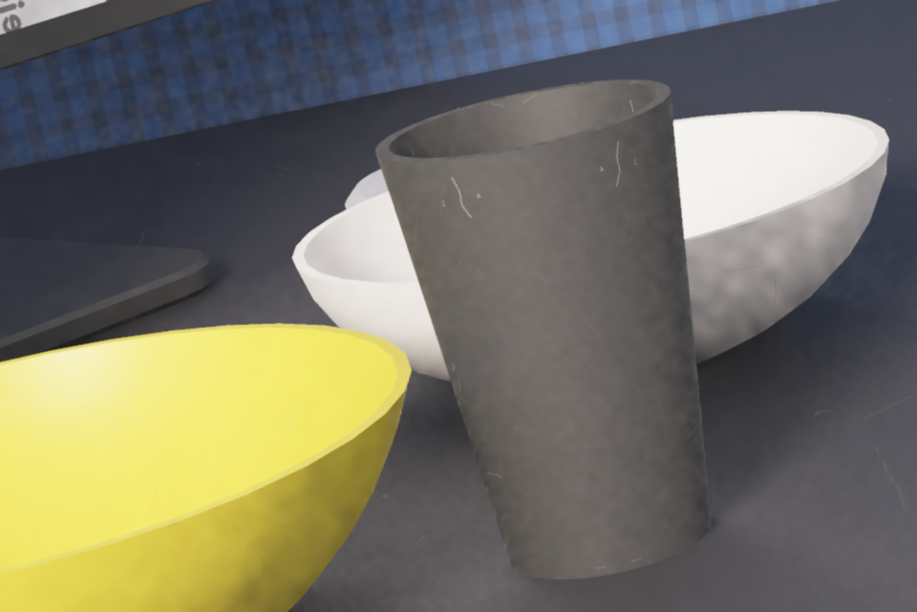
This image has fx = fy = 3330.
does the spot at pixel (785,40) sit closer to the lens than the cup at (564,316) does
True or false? False.
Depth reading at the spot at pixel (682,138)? 97.4cm.
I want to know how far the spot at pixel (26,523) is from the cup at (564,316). 16.6cm.
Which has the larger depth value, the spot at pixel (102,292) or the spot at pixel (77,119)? The spot at pixel (77,119).
